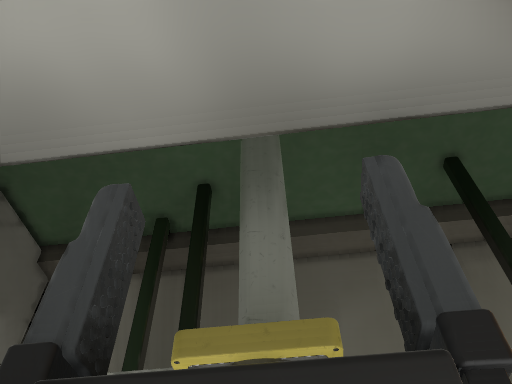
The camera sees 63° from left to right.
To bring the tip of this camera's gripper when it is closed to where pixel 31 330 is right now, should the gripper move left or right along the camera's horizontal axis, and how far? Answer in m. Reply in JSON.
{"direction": "left", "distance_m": 0.046}

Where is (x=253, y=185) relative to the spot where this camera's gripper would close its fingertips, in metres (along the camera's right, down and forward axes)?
(-0.002, -0.012, 0.680)

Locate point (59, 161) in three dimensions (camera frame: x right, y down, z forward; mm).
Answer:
(-695, -108, 1488)

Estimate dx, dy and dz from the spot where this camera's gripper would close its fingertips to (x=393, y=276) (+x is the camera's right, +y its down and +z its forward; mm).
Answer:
(35, 20, -31)

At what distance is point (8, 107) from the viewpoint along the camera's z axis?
1.314 ft

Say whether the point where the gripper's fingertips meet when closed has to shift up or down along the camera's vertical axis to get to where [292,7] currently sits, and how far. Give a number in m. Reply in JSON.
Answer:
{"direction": "up", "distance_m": 0.151}

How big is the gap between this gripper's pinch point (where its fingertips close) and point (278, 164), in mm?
738

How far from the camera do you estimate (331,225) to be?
1.656 meters

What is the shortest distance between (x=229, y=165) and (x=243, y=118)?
1.104 metres

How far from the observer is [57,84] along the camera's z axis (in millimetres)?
386

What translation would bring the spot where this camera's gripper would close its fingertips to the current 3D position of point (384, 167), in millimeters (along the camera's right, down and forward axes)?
(38, -6, -14)

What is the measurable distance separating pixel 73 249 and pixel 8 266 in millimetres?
1680

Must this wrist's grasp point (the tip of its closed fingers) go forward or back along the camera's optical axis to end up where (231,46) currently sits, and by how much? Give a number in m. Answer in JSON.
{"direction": "forward", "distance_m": 0.236}

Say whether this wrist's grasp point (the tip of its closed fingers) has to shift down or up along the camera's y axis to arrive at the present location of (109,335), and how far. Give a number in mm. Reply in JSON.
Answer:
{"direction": "down", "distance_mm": 35}

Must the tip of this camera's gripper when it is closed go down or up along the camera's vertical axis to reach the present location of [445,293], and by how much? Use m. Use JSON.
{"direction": "down", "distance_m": 0.021}

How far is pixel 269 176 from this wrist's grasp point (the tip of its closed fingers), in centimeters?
69.6

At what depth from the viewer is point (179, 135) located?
16.73 inches

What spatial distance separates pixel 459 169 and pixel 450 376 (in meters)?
1.540

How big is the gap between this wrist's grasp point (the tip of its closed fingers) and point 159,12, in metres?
0.273

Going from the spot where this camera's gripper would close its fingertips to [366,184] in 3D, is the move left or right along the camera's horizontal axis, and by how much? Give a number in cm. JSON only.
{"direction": "right", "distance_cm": 3.4}
